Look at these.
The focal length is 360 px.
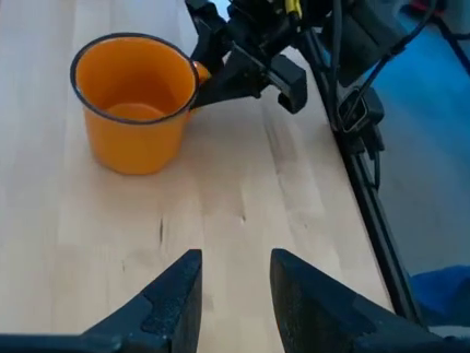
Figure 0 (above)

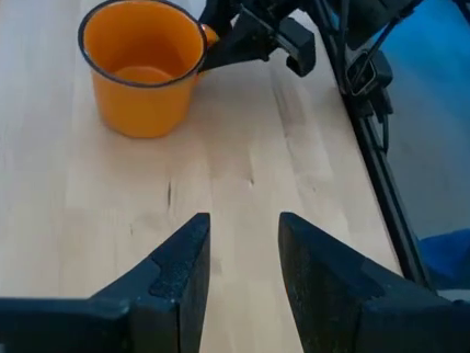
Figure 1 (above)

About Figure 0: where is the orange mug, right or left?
left
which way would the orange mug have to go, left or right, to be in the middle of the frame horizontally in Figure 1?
right
